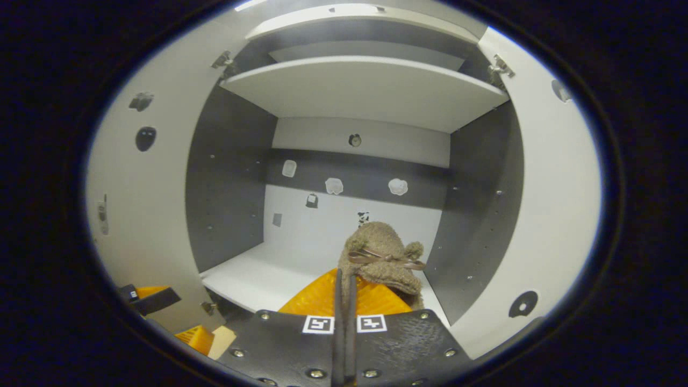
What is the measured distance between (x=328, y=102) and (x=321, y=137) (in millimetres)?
120

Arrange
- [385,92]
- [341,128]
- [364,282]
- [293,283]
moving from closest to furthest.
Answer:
[364,282], [385,92], [293,283], [341,128]

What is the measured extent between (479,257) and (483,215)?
0.077 m

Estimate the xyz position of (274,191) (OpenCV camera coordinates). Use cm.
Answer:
(-20.1, -2.1, 46.1)

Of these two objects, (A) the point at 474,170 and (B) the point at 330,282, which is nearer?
(B) the point at 330,282

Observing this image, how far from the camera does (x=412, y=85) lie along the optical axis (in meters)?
0.205

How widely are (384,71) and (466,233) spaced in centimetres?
33.9

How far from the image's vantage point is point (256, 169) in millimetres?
407

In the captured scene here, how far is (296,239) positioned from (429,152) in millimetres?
451

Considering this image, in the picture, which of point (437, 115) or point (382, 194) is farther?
point (382, 194)

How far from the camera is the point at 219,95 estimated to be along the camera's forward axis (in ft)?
0.664

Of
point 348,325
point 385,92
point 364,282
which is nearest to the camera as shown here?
point 348,325

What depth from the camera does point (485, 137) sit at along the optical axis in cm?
20.8

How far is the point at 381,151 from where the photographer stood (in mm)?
408

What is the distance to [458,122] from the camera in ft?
0.941

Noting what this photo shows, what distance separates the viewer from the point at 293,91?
0.272 meters

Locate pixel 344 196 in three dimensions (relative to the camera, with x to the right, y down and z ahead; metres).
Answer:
(-0.002, -0.002, 0.437)

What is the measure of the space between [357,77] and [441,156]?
0.300m

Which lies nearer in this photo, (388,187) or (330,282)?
(330,282)

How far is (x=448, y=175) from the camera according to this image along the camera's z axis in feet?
1.237

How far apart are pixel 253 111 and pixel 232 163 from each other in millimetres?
153

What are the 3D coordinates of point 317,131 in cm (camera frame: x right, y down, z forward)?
(-7.2, -19.8, 42.4)

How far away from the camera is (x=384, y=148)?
40.6cm
